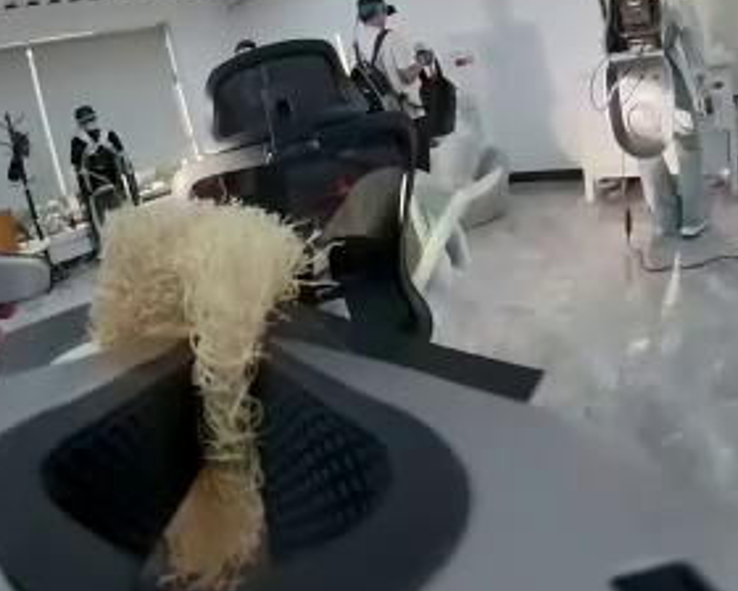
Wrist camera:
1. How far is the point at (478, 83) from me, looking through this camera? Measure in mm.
Roughly 2981 millimetres
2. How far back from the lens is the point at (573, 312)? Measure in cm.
Roughly 173.3 centimetres
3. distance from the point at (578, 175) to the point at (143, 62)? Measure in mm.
Roughly 4330 millimetres
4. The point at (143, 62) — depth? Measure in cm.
Roughly 331.5 centimetres
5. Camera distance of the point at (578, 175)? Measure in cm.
Roughly 293.4 centimetres
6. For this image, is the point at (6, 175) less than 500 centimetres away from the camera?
Yes
